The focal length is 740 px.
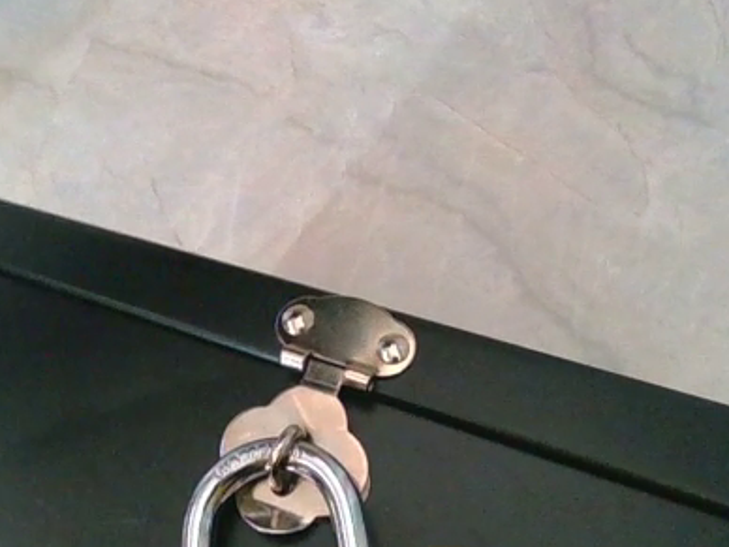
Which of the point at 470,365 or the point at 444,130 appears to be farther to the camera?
the point at 444,130

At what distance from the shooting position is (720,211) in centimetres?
33.6

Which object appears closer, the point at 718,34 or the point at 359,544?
the point at 359,544

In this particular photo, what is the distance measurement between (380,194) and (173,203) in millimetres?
107

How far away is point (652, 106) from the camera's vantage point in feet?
1.224

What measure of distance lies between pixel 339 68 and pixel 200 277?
12.02 inches

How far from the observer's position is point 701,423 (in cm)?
11.0

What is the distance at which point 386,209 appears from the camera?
358 millimetres

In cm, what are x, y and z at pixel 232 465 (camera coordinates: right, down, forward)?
(-1.9, 2.7, 10.3)

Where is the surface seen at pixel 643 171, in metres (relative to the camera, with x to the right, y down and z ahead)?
(0.125, -0.045, 0.352)

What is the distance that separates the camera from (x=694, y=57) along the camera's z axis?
15.26 inches

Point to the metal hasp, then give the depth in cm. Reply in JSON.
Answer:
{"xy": [342, 341], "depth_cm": 11.9}

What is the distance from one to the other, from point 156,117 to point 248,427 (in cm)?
33.8

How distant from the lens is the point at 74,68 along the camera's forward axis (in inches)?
17.64

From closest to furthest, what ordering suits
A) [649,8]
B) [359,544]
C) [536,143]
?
[359,544] → [536,143] → [649,8]

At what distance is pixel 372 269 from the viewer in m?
0.340

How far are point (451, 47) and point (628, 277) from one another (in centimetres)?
16.5

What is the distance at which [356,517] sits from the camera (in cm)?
9.9
